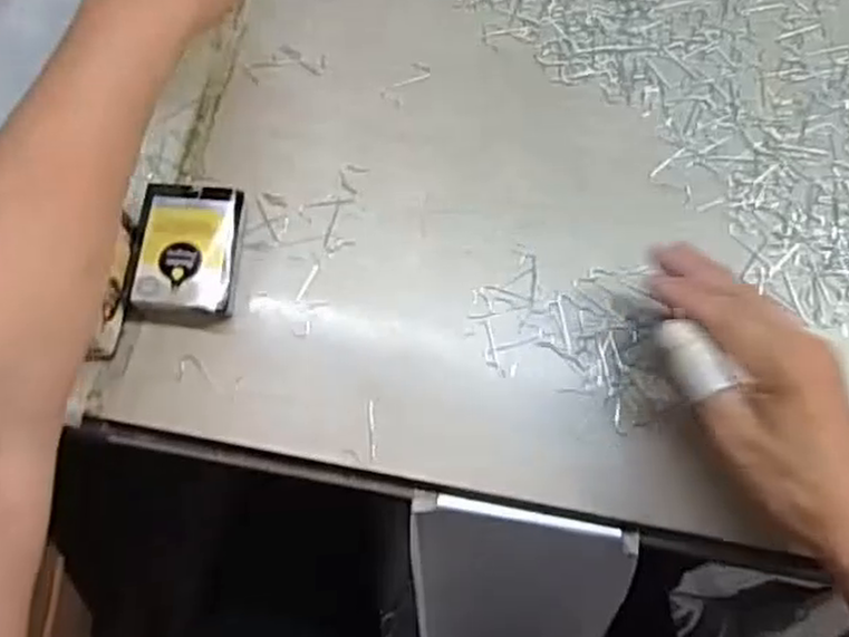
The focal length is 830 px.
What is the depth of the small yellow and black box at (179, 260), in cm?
45.3
